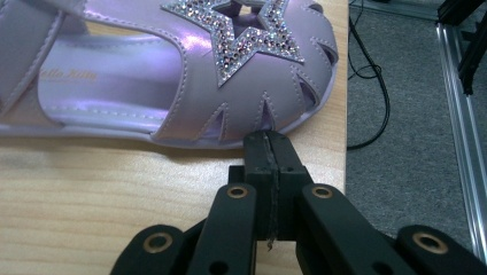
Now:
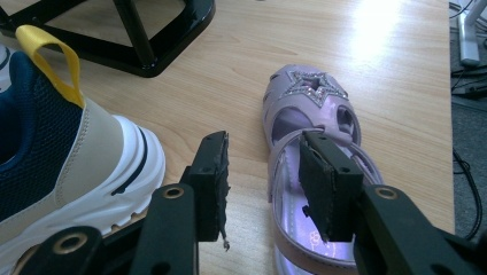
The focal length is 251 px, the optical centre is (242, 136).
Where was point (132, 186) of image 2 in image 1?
out of view
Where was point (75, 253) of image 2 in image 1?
on the gripper
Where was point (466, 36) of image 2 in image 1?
out of view
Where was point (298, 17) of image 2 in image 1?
out of view
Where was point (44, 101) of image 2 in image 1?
out of view
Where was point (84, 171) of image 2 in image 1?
out of view
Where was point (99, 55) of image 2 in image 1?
out of view
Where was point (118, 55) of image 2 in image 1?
out of view
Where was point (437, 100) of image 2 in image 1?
out of view
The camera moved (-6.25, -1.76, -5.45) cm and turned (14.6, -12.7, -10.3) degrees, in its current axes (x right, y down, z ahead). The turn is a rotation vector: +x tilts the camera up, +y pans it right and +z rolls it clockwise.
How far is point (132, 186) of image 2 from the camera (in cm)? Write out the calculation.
In image 1: out of view, so can't triangulate
Depth by eye ≈ 16.1 cm
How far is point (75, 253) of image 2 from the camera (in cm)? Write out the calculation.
In image 1: it moves with the camera, so can't triangulate
Depth by eye ≈ 5.1 cm
